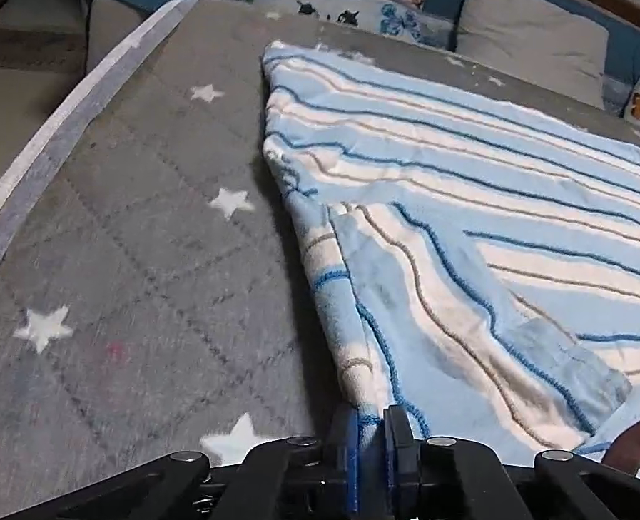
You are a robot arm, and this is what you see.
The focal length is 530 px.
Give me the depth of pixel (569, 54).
The distance between the lens and pixel (569, 54) is 167.7 cm.
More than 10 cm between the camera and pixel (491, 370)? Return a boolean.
True
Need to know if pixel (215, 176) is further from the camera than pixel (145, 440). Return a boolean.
True
